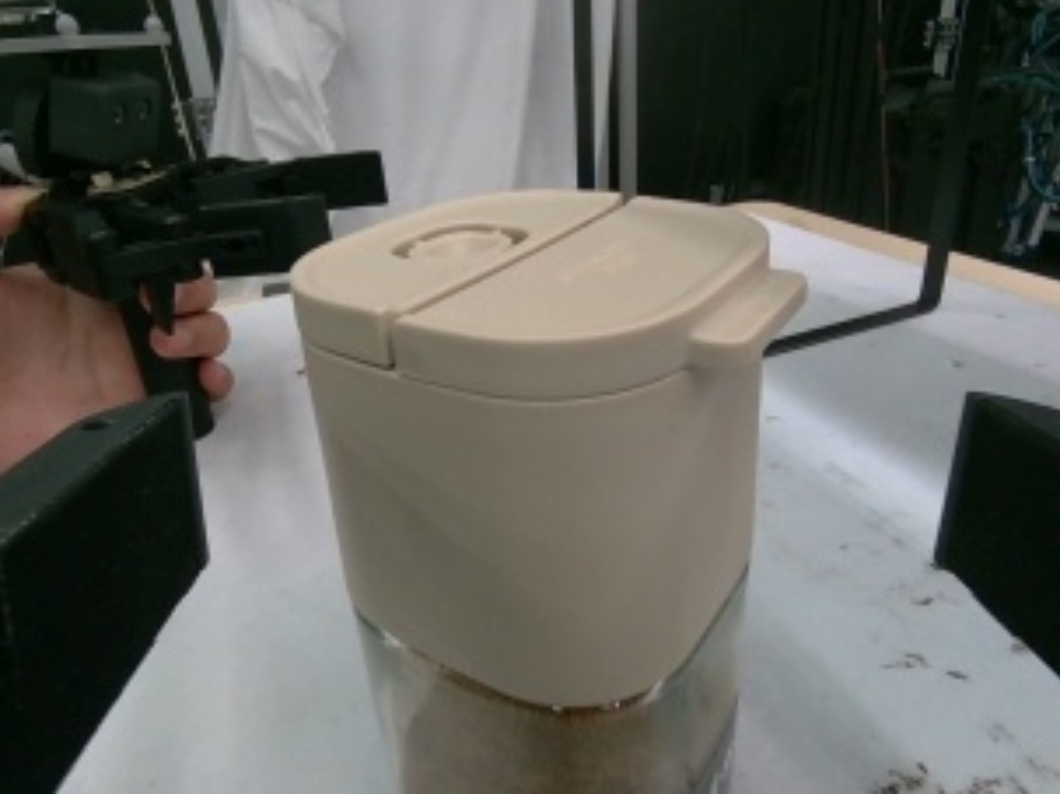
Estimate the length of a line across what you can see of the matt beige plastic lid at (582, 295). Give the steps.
Real size ≈ 5.3 cm
Endpoints: (299, 295), (739, 295)
Size in the image = 739 − 299 = 440 px
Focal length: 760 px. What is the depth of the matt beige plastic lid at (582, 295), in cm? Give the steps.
Depth = focal length × real size / size in the image = 760 × 5.3 / 440 = 9.2 cm
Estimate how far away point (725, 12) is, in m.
1.83
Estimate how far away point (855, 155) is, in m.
1.28
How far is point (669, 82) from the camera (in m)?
1.84
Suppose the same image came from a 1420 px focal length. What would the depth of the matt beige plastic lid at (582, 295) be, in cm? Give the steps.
Depth = focal length × real size / size in the image = 1420 × 5.3 / 440 = 17.1 cm
